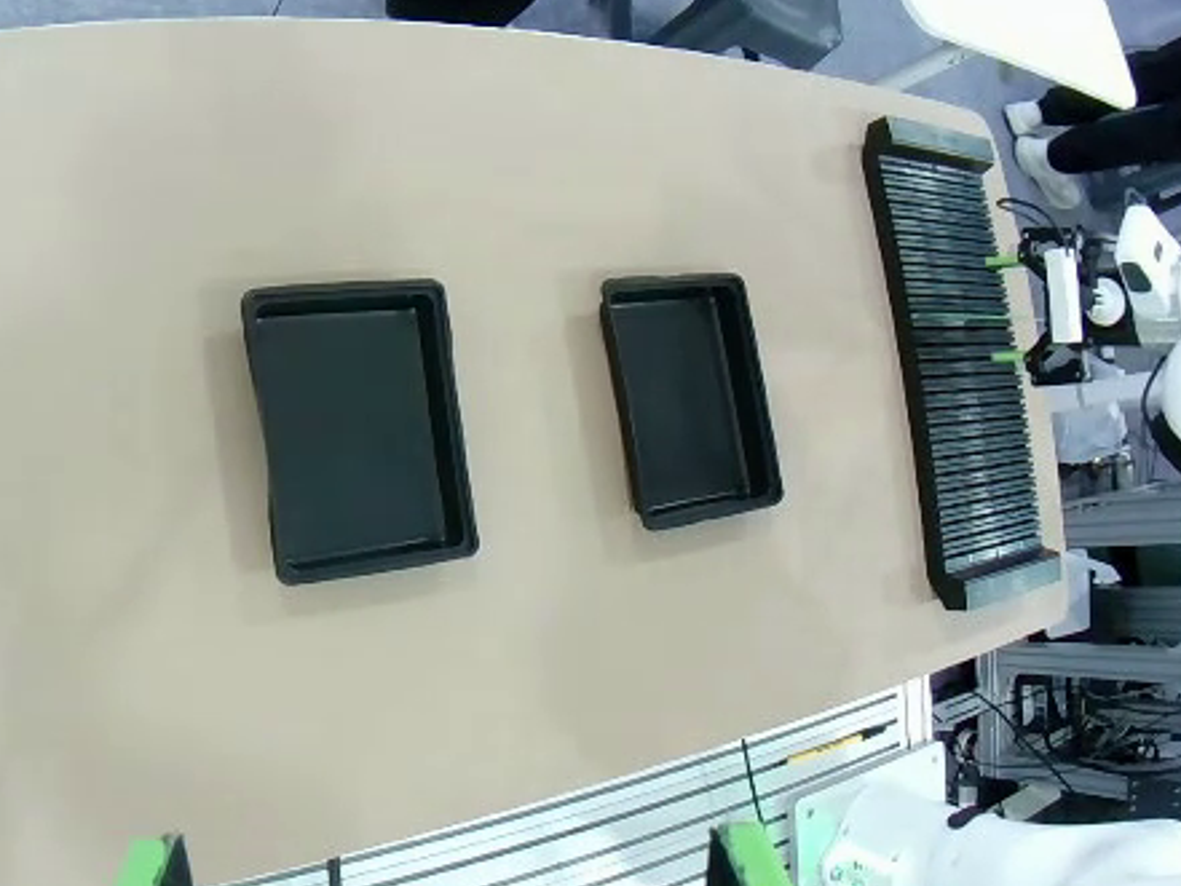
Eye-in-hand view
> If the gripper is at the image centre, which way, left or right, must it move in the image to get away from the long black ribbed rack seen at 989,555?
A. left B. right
A
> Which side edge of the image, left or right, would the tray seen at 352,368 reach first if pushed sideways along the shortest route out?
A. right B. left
B
